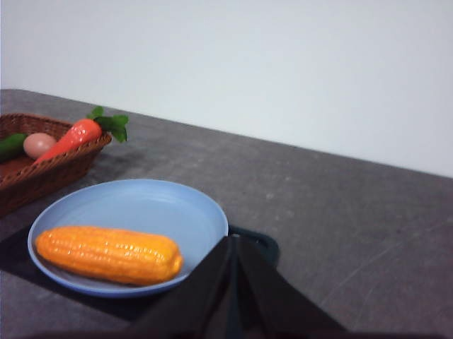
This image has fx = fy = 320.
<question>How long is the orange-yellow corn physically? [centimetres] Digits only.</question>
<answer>13.5</answer>
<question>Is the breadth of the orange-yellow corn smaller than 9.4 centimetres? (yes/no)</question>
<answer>yes</answer>
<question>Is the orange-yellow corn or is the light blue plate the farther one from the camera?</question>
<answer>light blue plate</answer>
